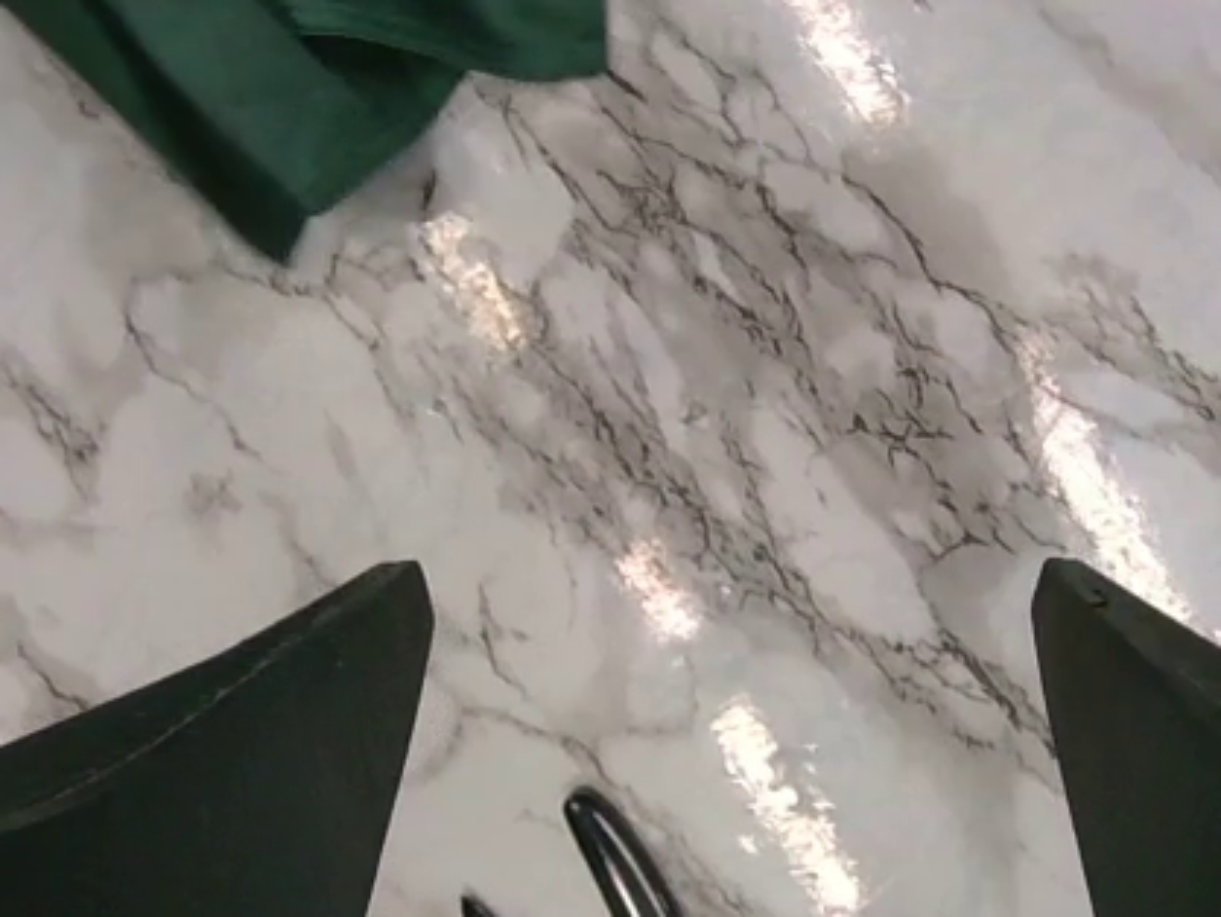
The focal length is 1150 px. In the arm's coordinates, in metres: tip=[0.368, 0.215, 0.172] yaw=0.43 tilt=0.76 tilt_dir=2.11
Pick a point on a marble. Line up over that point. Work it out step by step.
Marble: pixel (1137, 153)
Going straight down, the gripper lands at: (808, 443)
Error right in the picture ~ 0.082 m
Error up in the picture ~ 0.073 m
Picture right, in the arm's axes = (cos(yaw), sin(yaw)) = (cos(0.43), sin(0.43)) = (0.909, 0.417)
Picture up, in the arm's axes = (-sin(yaw), cos(yaw)) = (-0.417, 0.909)
Move = error right * picture right + error up * picture up = 0.082 * (0.909, 0.417) + 0.073 * (-0.417, 0.909) = (0.044, 0.101) m
Target = tip + move = (0.368, 0.215) + (0.044, 0.101) = (0.412, 0.316) m
Distance to move = sqrt(0.044**2 + 0.101**2) = 0.110 m
Lined up to begin with (within 0.02 m)? 0.110 >= 0.02, so no
